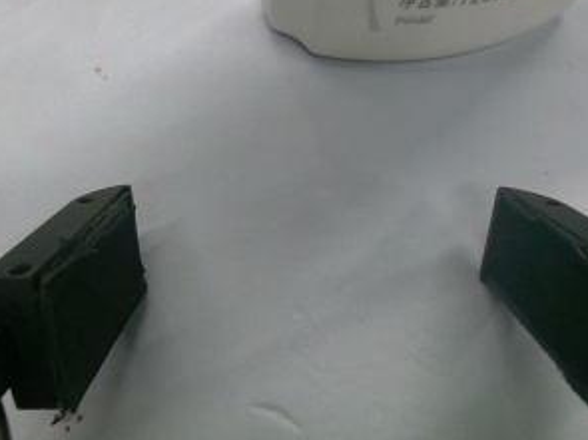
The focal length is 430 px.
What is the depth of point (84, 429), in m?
0.085
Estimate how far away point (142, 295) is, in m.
0.097
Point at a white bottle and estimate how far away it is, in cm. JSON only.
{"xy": [359, 18], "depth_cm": 11.2}
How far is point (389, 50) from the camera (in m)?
0.122
